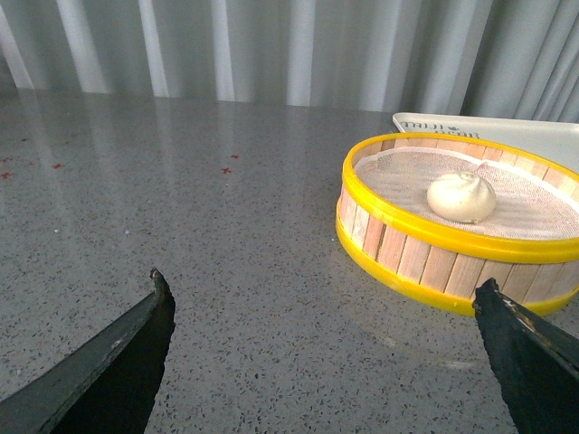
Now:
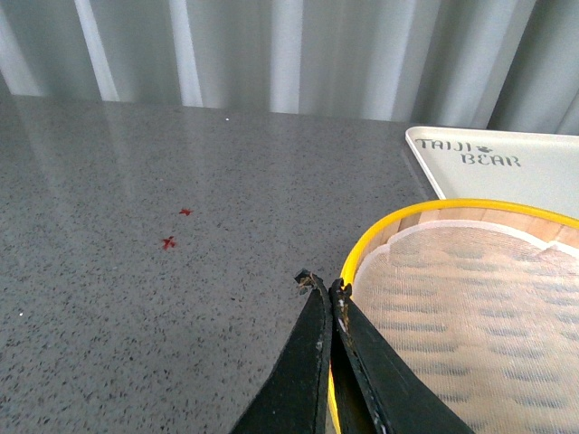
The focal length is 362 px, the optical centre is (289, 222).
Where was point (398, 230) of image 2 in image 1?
[381, 149]
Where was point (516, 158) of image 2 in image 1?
[476, 134]
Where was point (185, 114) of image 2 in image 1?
[222, 105]
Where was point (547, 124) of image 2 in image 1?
[505, 114]
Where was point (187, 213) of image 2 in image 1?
[237, 157]
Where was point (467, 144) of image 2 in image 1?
[440, 125]
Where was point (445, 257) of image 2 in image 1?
[412, 169]
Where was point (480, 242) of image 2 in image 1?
[436, 162]
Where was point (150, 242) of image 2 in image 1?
[216, 170]
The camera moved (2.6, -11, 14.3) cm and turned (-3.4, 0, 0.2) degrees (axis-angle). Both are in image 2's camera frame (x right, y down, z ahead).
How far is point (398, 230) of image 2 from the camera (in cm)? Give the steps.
Same point in image 1: (381, 149)
Lens distortion: small
With the camera's turn undone = (381, 149) rotated by (3.4, 0, -0.2) degrees = (382, 126)
Shift in y = 126 − 230 = -104 px
Pixels from centre = 126 − 222 = -96 px
Depth = (focal length × move down − pixels from centre × move ahead) / shift = (362 × (-11) − (-96) × 14.3) / (-104) = (-3982 − (-1372.8)) / (-104) = -2609.2 / (-104) = 25.1 cm
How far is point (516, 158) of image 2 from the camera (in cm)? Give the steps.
Same point in image 1: (476, 134)
Lens distortion: small
With the camera's turn undone = (476, 134) rotated by (3.4, 0, -0.2) degrees = (479, 110)
Shift in y = 110 − 158 = -48 px
Pixels from centre = 110 − 222 = -112 px
Depth = (focal length × move down − pixels from centre × move ahead) / shift = (362 × (-11) − (-112) × 14.3) / (-48) = (-3982 − (-1601.6)) / (-48) = -2380.4 / (-48) = 49.6 cm
